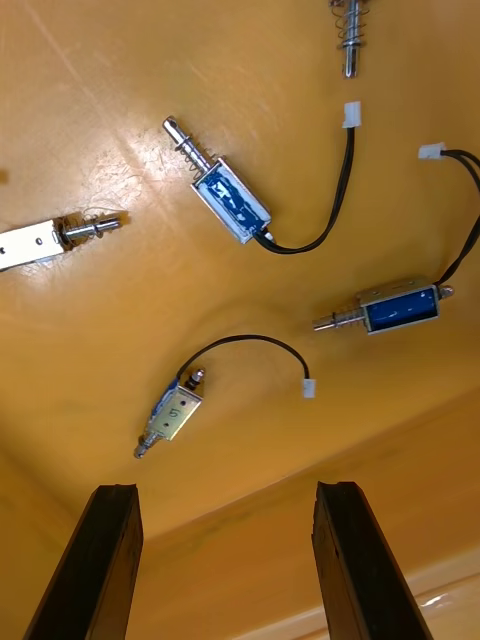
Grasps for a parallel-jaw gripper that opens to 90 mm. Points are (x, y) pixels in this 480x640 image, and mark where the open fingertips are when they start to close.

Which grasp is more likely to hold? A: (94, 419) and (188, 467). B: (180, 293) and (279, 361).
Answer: A

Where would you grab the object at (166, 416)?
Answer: [[134, 392], [200, 427]]

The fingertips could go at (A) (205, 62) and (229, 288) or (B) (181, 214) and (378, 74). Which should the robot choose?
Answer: A

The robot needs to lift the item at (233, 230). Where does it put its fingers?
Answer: [[152, 107], [328, 252]]

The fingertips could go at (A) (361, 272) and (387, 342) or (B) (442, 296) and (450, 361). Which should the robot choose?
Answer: A

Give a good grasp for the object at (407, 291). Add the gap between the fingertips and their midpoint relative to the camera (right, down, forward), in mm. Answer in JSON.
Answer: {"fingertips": [[368, 266], [385, 343]], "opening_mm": 39, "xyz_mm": [65, -2, 173]}

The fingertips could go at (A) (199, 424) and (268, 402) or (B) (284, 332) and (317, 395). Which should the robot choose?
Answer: B

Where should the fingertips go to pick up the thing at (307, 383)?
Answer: [[272, 372], [330, 354]]

